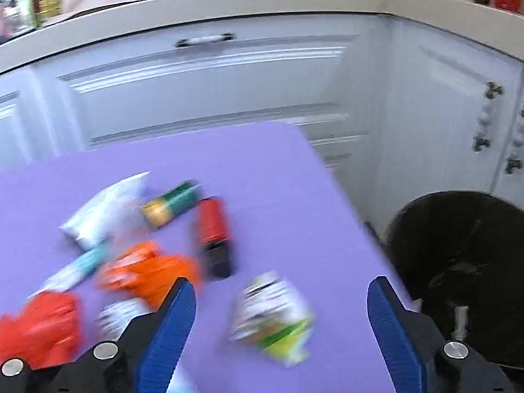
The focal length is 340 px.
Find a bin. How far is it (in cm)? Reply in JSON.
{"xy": [473, 223], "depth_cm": 43.2}
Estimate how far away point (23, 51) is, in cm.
50.0
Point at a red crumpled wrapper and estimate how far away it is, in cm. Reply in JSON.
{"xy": [27, 333], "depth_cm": 14.6}
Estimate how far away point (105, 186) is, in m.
0.337
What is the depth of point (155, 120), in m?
0.697
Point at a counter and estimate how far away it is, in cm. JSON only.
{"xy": [225, 4], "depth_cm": 57.1}
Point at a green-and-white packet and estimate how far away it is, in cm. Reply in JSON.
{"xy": [273, 320], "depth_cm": 18.2}
